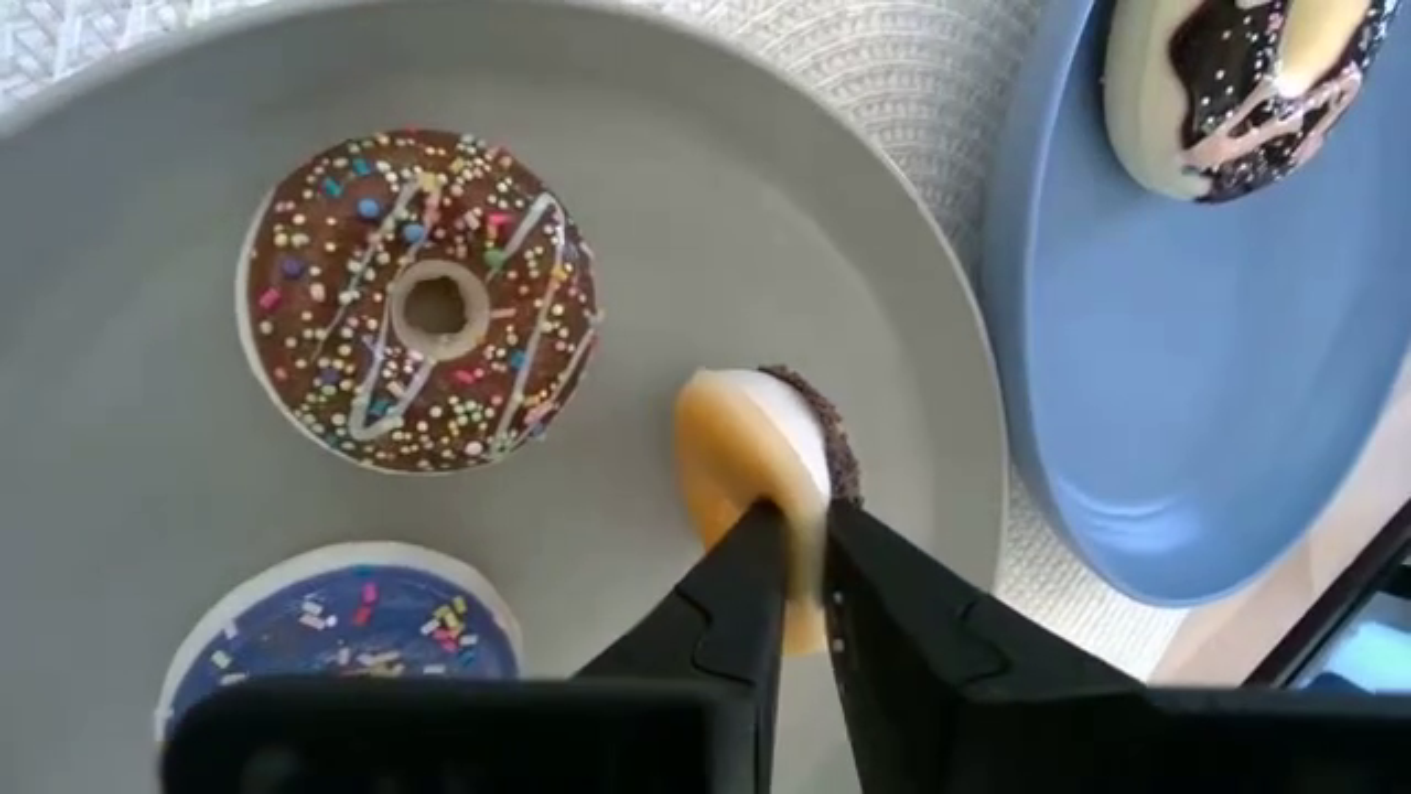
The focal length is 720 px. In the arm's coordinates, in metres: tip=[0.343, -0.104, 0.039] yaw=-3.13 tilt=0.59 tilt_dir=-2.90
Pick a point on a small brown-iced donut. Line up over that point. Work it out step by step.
Small brown-iced donut: at (761, 451)
Spot straight below the gripper: (655, 465)
Offset right in the picture ≈ -0.005 m (measured in the arm's xy plane; from this camera angle, the point appears right of the landing spot)
Offset up in the picture ≈ 0.013 m
Picture right, in the arm's axes = (cos(yaw), sin(yaw)) = (cos(-3.13), sin(-3.13)) = (-1.000, -0.012)
Picture up, in the arm's axes = (-sin(yaw), cos(yaw)) = (0.012, -1.000)
Move = offset right · picture right + offset up · picture up = -0.005 · (-1.000, -0.012) + 0.013 · (0.012, -1.000) = (0.005, -0.013) m
New position = tip + move = (0.343, -0.104) + (0.005, -0.013) = (0.348, -0.117) m
Length of the move = √(0.005² + (-0.013)²) = 0.014 m
Lined up before moving (within 0.02 m)? 0.014 < 0.02, so yes
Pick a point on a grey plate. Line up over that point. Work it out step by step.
Grey plate: at (133, 331)
Spot straight below the gripper: (655, 465)
Offset right in the picture ≈ -0.078 m
Offset up in the picture ≈ 0.032 m
Picture right, in the arm's axes = (cos(yaw), sin(yaw)) = (cos(-3.13), sin(-3.13)) = (-1.000, -0.012)
Picture up, in the arm's axes = (-sin(yaw), cos(yaw)) = (0.012, -1.000)
Move = offset right · picture right + offset up · picture up = -0.078 · (-1.000, -0.012) + 0.032 · (0.012, -1.000) = (0.078, -0.031) m
New position = tip + move = (0.343, -0.104) + (0.078, -0.031) = (0.421, -0.135) m
Length of the move = √(0.078² + (-0.031)²) = 0.084 m
Lined up before moving (within 0.02 m)? 0.084 ≥ 0.02, so no
